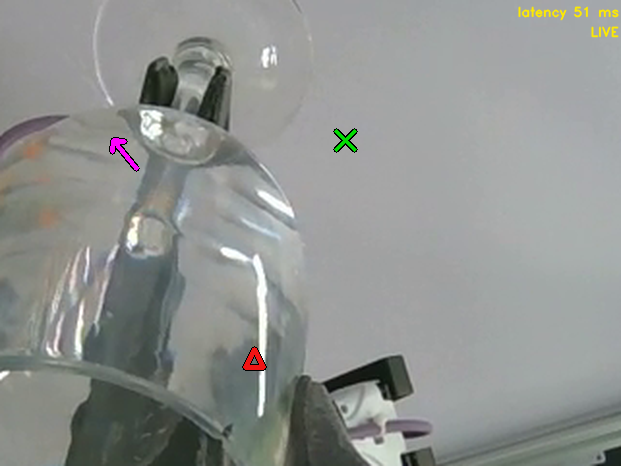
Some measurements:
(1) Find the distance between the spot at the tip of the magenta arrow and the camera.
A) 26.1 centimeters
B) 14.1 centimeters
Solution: B)
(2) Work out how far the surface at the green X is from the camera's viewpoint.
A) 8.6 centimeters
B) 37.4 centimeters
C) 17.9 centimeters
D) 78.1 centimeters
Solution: D)
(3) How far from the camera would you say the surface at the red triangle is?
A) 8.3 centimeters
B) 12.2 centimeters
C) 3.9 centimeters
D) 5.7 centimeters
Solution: B)
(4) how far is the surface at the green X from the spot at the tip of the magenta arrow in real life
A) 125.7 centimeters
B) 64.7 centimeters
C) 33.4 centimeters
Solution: B)
